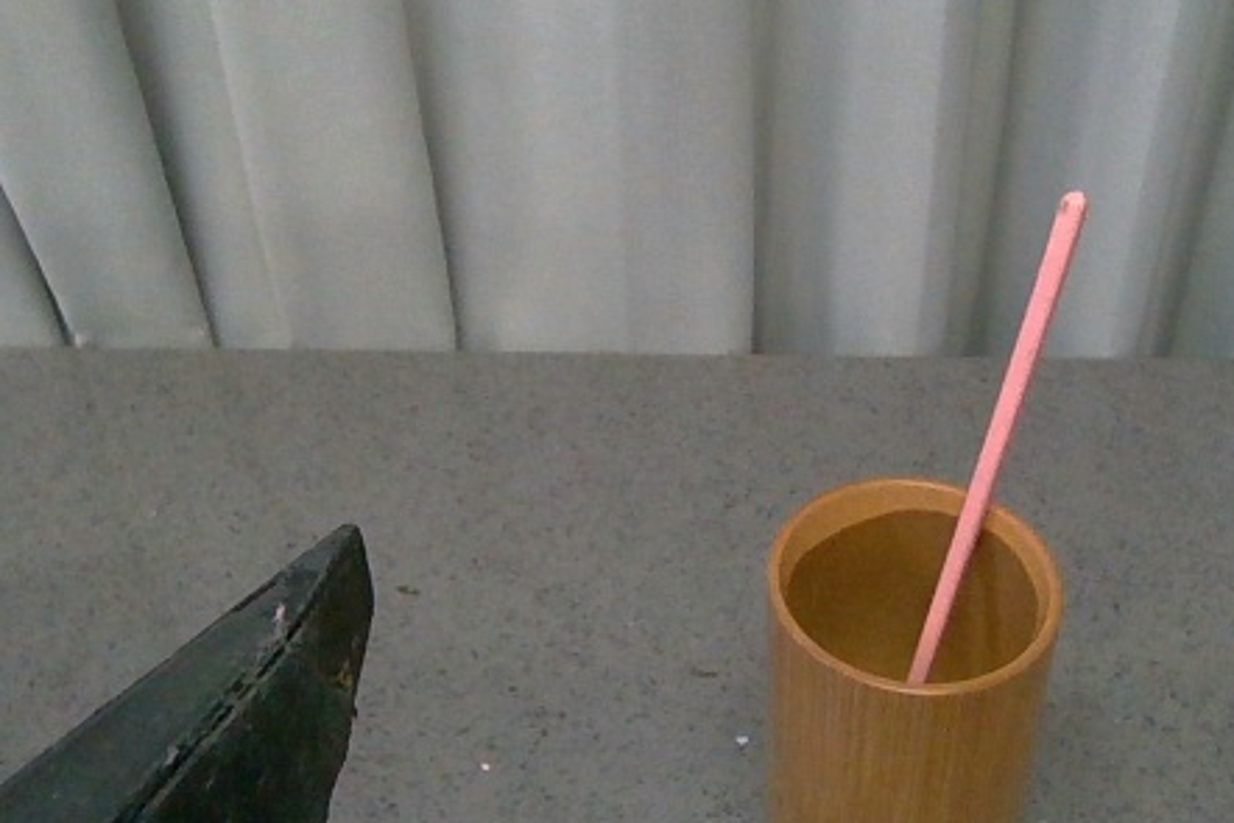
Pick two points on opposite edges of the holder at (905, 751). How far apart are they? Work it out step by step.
Actual size ≈ 7.1 cm
Edge pixels: (774, 721), (1037, 721)
Size in pixels = 1037 − 774 = 263 px
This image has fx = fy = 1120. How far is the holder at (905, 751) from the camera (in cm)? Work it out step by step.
Distance = focal length × actual size / size in pixels = 1120 × 7.1 / 263 = 30.2 cm
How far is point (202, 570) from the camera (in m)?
0.489
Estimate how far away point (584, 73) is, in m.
0.549
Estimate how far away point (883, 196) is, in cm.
60.0
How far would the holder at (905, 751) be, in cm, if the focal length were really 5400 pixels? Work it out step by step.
Distance = focal length × actual size / size in pixels = 5400 × 7.1 / 263 = 145.8 cm
